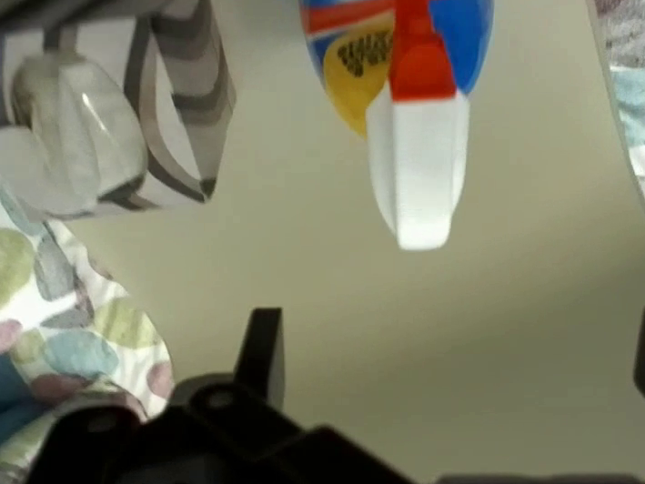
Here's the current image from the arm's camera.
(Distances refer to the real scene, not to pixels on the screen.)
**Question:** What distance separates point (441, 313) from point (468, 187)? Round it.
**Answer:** Roughly 13 cm.

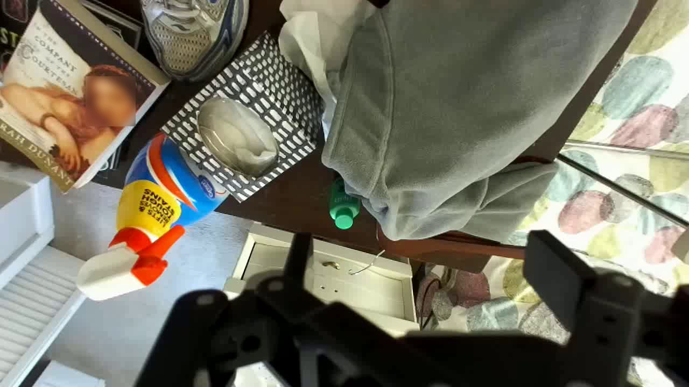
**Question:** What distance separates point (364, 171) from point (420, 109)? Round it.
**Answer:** Roughly 8 cm.

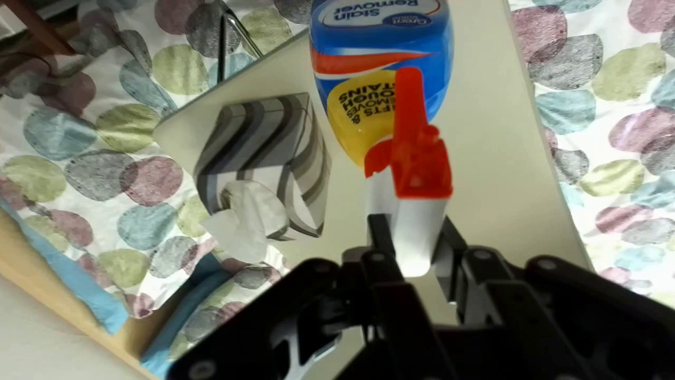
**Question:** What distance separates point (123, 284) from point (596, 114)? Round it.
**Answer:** Roughly 125 cm.

